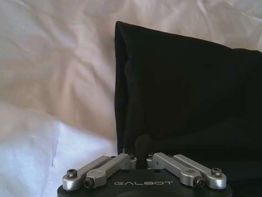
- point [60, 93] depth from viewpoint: 26.3 centimeters
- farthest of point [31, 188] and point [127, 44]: Point [127, 44]
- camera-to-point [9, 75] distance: 24.8 centimeters
